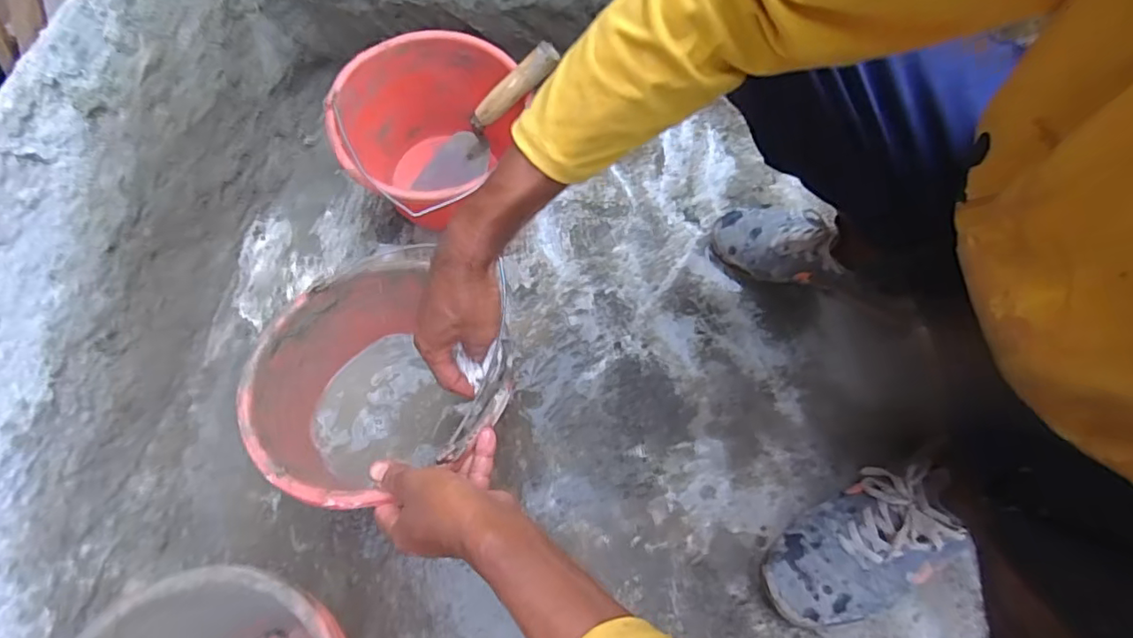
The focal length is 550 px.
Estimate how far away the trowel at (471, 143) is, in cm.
72.5
